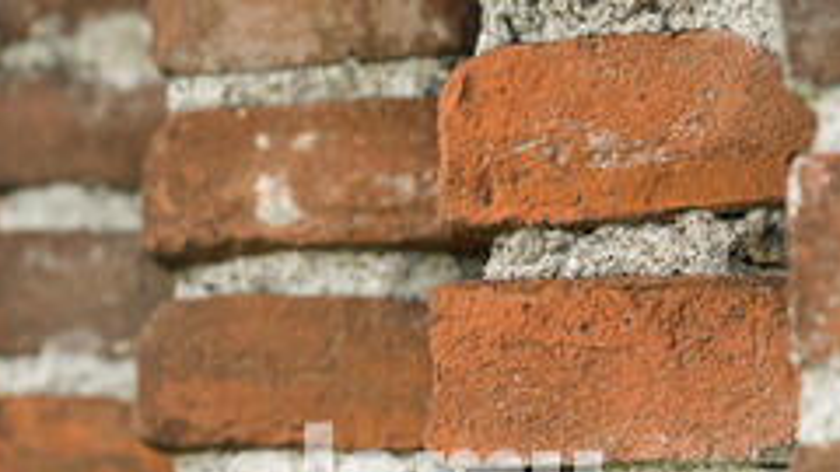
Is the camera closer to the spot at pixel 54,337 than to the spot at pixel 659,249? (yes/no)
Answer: No
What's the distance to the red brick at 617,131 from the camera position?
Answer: 76.3 cm
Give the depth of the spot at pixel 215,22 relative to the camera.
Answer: 87.1 cm
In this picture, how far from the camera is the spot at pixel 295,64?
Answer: 86.8 cm
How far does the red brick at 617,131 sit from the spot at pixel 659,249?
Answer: 3.6 cm
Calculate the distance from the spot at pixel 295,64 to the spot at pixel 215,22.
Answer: 3.0 cm
